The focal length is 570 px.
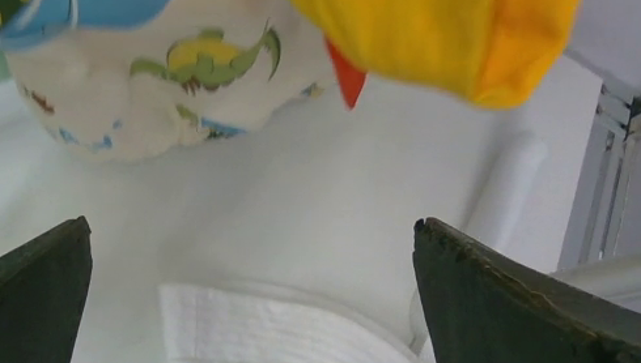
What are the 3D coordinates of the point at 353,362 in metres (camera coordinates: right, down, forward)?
(0.021, 0.120, 0.384)

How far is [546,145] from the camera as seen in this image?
526 millimetres

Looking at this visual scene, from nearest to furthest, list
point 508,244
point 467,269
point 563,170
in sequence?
1. point 467,269
2. point 508,244
3. point 563,170

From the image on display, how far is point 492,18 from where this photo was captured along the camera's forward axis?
0.145 meters

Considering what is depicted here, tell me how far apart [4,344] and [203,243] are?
308 millimetres

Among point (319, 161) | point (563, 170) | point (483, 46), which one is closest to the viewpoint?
point (483, 46)

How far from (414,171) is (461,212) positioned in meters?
0.052

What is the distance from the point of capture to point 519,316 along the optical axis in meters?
0.094

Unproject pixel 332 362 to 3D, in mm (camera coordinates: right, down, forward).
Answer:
(7, 119, 380)

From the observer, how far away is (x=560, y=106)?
0.585m

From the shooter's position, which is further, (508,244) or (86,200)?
(508,244)

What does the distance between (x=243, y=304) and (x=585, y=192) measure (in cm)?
37.2

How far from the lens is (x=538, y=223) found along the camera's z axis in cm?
52.2

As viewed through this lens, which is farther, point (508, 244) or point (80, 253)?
point (508, 244)

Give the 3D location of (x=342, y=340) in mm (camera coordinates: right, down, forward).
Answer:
(13, 107, 387)

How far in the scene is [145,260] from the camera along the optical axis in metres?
0.381

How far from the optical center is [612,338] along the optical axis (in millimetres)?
77

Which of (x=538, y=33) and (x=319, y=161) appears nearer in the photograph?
(x=538, y=33)

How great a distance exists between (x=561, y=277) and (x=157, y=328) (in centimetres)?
24.9

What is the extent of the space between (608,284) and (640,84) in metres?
0.417

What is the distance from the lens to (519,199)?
500mm

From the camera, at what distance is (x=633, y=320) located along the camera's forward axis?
0.291ft

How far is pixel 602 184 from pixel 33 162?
0.526 meters
